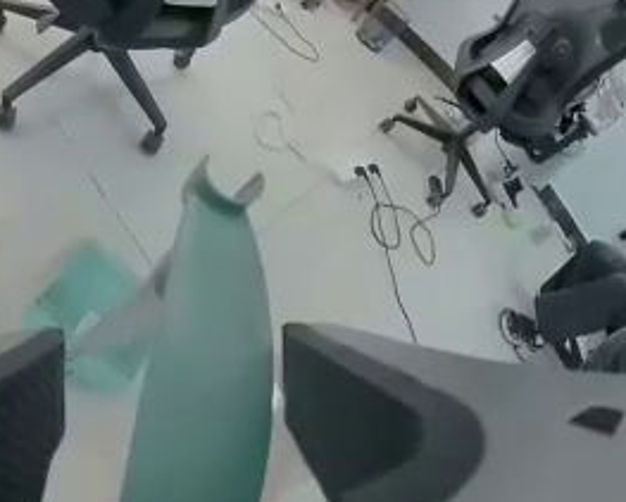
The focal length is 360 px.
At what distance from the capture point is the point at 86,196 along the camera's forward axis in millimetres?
860

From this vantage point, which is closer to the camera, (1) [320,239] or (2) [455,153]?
(1) [320,239]

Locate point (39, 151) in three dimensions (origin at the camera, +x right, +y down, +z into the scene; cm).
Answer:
(-77.5, -25.7, 79.8)

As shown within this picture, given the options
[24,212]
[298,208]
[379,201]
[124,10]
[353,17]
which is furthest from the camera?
[353,17]

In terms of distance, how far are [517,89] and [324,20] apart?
1.443 m

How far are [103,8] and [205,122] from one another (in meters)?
0.725

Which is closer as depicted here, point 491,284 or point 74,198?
point 74,198

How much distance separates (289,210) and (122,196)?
59.8 centimetres

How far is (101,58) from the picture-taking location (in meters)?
1.024

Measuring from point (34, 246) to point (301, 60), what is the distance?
1.646 meters

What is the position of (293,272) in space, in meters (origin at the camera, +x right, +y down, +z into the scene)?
(-0.061, 0.071, 1.225)

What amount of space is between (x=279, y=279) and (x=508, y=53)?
141.1 centimetres

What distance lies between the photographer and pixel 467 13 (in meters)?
2.773

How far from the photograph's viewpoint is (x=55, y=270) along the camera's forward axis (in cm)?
75.6

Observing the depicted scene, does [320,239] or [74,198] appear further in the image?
[320,239]

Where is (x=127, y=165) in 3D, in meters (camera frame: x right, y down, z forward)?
(-0.557, -0.247, 0.970)

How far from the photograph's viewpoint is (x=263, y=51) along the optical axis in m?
1.641

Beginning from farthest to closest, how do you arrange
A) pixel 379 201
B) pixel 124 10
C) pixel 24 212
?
pixel 379 201, pixel 24 212, pixel 124 10

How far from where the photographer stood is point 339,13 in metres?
2.479

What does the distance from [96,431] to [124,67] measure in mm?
998

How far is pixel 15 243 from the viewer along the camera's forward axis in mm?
701

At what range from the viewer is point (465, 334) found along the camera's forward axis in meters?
1.714

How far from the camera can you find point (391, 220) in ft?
5.486
